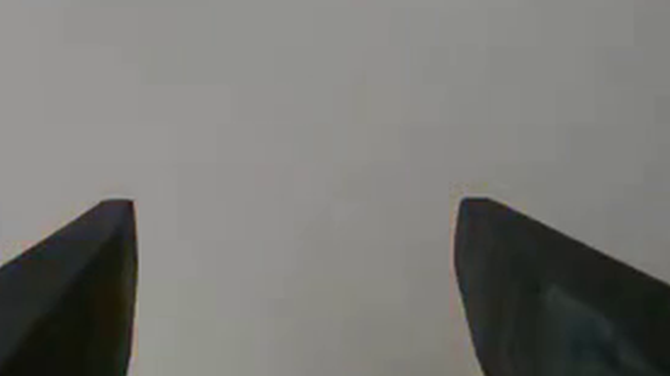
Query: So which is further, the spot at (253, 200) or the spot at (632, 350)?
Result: spot at (253, 200)
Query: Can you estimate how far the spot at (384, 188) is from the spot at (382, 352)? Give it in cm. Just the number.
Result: 4.9
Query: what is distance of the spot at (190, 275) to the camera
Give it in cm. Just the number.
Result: 23.9
